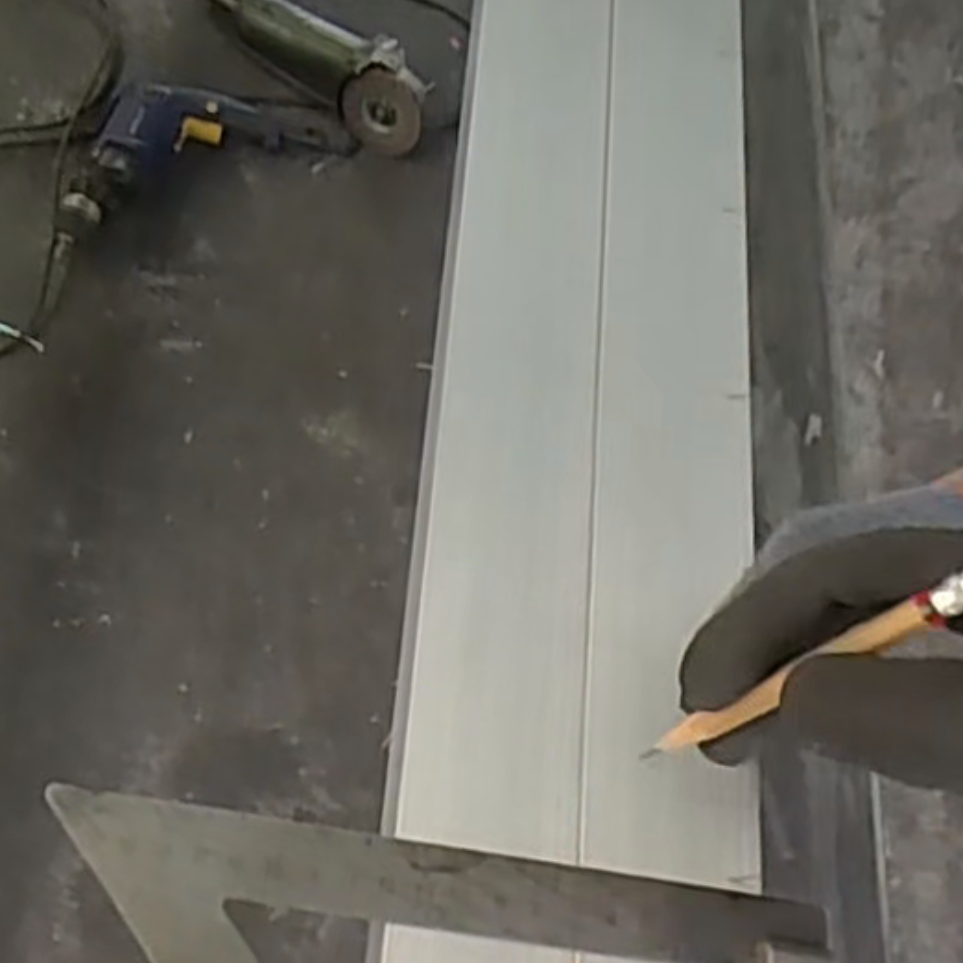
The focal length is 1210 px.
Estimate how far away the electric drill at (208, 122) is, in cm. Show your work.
Endpoints: (58, 217), (345, 131)
True span ≈ 32.1 cm
Span in the image = √((345 − 58)² + (217 − 131)²) = 300 px
Depth = focal length × true span ÷ span in the image = 1210 × 32.1 ÷ 300 = 129.5 cm
